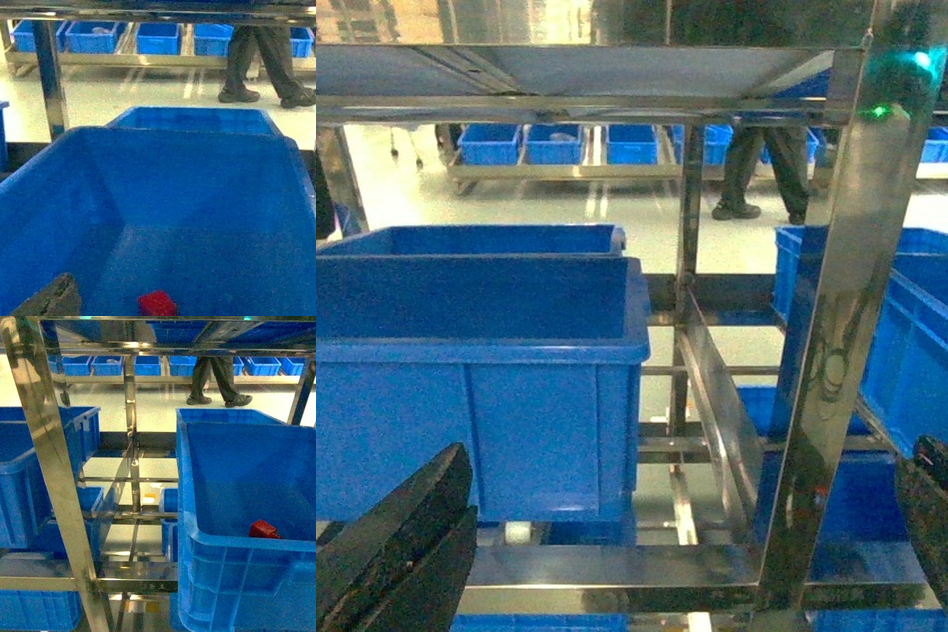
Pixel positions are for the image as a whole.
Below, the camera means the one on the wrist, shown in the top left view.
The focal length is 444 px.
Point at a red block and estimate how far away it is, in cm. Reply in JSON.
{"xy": [160, 308], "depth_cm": 48.7}
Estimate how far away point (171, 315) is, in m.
0.486
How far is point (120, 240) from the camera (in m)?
0.679
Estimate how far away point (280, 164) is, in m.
0.649
